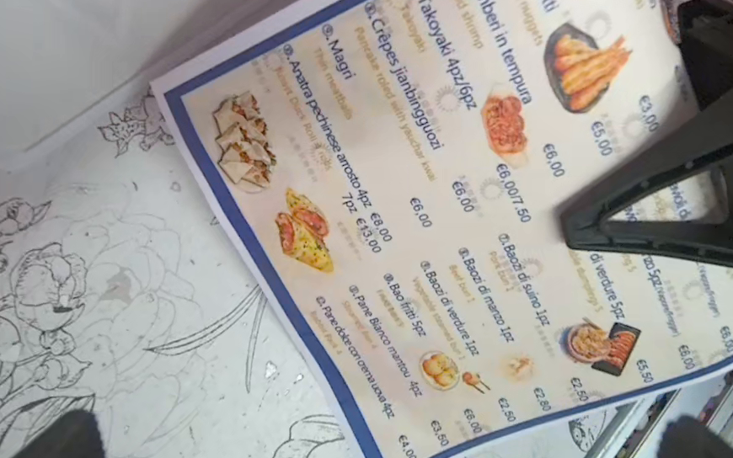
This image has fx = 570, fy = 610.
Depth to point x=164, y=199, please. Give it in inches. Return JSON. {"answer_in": 10.1}
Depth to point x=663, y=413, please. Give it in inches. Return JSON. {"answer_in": 13.7}
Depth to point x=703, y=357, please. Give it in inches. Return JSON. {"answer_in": 9.6}
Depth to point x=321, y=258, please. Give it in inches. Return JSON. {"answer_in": 9.8}
